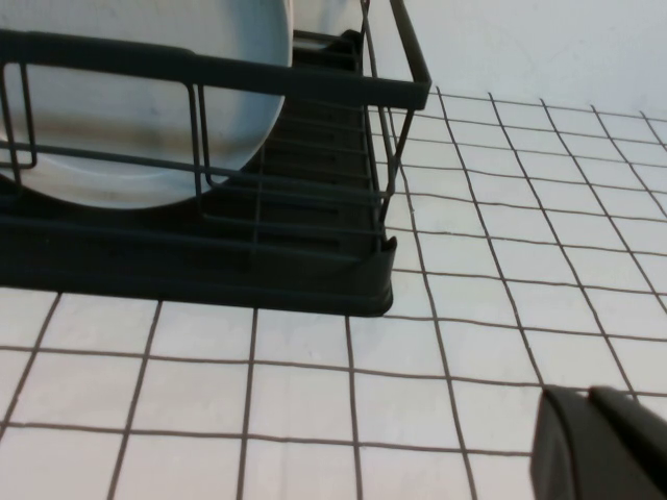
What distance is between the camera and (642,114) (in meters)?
0.52

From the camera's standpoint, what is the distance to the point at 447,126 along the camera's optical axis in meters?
0.46

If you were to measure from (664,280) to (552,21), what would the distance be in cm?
23.1

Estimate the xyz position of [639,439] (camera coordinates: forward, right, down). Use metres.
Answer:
(0.094, 0.046, 0.027)

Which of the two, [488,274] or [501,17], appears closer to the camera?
[488,274]

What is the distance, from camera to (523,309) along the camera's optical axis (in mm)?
320

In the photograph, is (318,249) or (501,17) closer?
(318,249)

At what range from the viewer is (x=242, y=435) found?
237mm

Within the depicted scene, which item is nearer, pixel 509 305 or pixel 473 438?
pixel 473 438

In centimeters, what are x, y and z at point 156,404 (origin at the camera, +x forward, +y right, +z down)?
(24.1, -6.4, 5.6)

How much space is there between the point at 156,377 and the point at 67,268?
0.07m

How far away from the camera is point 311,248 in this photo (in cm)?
30.8

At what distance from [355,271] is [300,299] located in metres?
0.03

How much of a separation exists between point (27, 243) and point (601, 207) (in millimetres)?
335

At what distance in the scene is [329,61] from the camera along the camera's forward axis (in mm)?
475

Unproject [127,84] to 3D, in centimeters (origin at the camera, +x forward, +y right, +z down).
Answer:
(30.4, -9.5, -8.3)

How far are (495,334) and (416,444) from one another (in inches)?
3.12

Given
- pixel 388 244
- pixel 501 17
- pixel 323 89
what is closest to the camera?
pixel 323 89

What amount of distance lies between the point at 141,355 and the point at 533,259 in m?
0.22

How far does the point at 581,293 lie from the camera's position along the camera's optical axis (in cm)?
33.8

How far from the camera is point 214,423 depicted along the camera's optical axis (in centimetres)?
23.9

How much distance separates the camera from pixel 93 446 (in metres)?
0.22

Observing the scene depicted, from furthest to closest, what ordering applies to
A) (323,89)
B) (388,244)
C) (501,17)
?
1. (501,17)
2. (388,244)
3. (323,89)
